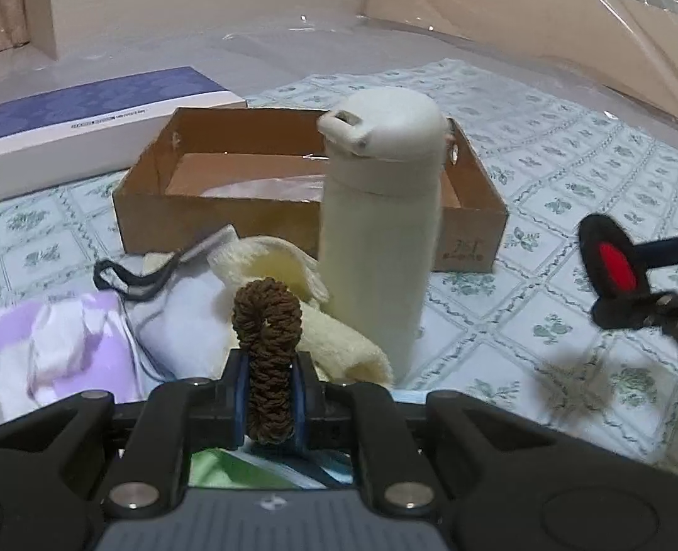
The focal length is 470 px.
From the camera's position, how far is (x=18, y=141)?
445mm

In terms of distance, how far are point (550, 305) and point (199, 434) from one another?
1.176 feet

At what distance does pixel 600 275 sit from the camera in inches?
8.92

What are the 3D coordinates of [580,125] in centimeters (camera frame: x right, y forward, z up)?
(48.8, 81.1, 28.3)

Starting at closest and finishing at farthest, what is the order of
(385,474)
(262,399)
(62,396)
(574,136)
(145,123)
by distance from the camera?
(385,474) → (262,399) → (62,396) → (145,123) → (574,136)

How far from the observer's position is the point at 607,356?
33.1 centimetres

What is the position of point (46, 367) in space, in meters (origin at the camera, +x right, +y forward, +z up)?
(-0.138, 0.191, -0.047)

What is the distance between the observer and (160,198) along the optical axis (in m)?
0.353

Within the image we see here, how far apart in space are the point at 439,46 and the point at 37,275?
1.283 metres

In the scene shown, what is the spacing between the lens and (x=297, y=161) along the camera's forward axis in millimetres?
543

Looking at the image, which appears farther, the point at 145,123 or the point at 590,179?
the point at 590,179

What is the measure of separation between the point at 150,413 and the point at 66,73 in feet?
3.629

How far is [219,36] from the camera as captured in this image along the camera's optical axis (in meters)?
1.187

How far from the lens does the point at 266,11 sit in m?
1.406

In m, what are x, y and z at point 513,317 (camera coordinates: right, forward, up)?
(0.143, 0.364, -0.035)

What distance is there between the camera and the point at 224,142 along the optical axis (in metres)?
0.538

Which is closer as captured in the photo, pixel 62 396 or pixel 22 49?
pixel 62 396

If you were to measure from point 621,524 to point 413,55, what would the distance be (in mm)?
1252

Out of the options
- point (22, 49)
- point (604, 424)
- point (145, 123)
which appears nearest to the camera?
point (604, 424)

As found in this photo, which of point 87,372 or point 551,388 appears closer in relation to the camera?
point 87,372

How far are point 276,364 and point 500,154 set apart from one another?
57.7 cm

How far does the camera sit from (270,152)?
21.65 inches

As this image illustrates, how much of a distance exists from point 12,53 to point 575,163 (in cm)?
177.1
